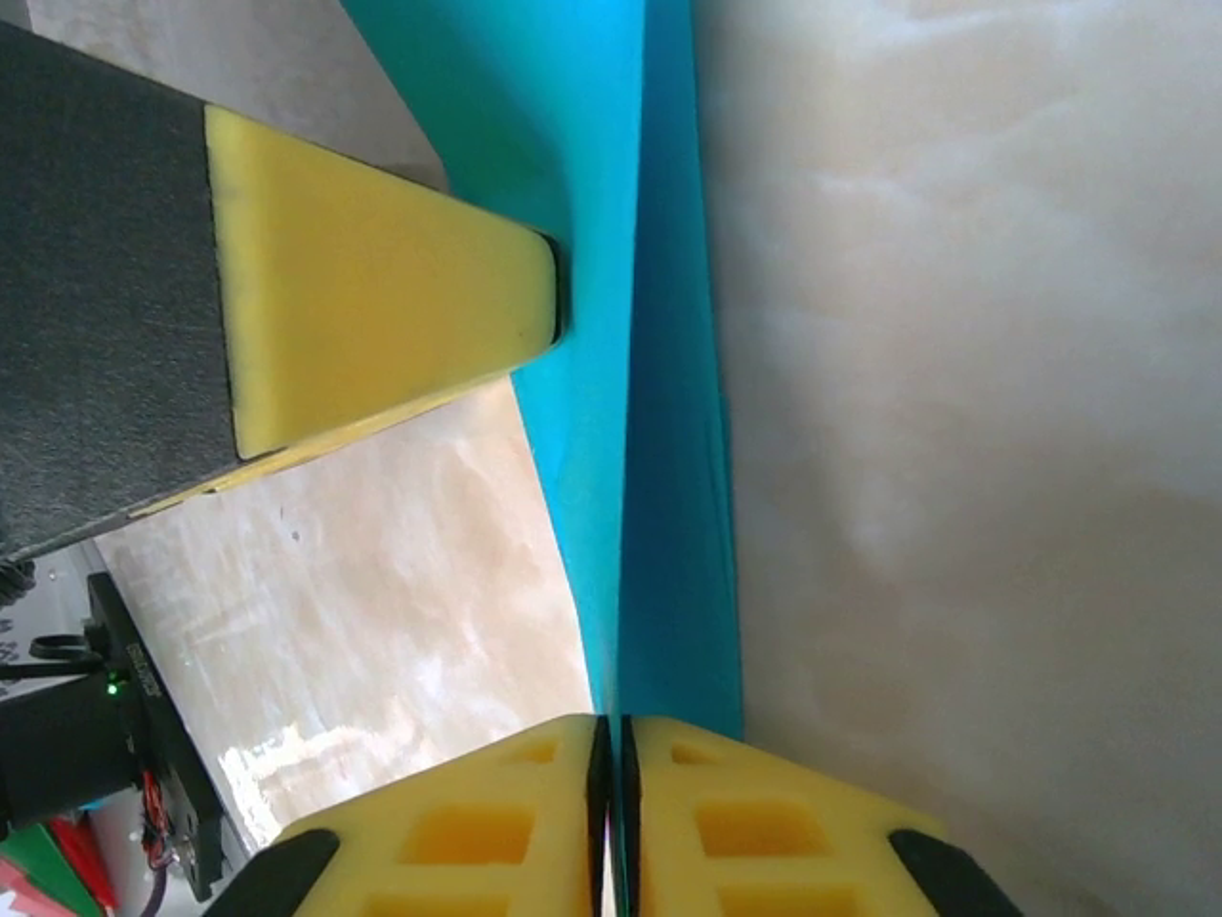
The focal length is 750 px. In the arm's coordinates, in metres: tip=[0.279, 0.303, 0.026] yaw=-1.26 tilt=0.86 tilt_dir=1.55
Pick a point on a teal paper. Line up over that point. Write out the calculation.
Teal paper: at (531, 94)
Where the gripper would land: (698, 707)
Offset right in the image ≈ -0.026 m
Offset up in the image ≈ 0.083 m
Image right, in the arm's axes = (cos(yaw), sin(yaw)) = (cos(-1.26), sin(-1.26)) = (0.306, -0.952)
Image up, in the arm's axes = (-sin(yaw), cos(yaw)) = (0.952, 0.306)
Move = offset right × image right + offset up × image up = -0.026 × (0.306, -0.952) + 0.083 × (0.952, 0.306) = (0.071, 0.050) m
Goal = tip + move = (0.279, 0.303) + (0.071, 0.050) = (0.350, 0.353) m
Distance to move = √(0.071² + 0.050²) = 0.087 m
Lined up before moving (within 0.02 m)? 0.087 ≥ 0.02, so no
